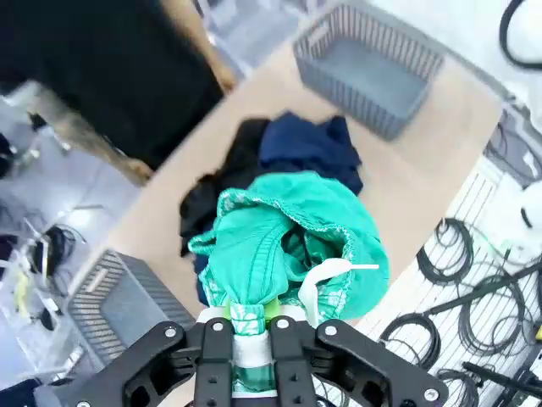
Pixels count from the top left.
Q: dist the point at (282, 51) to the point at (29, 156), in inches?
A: about 100.4 in
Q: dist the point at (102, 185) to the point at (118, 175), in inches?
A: about 5.7 in
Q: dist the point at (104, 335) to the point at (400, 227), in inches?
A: about 29.1 in
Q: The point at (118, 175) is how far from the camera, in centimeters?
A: about 182.2 cm
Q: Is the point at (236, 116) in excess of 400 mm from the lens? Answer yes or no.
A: yes
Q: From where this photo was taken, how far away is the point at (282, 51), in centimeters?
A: about 77.2 cm
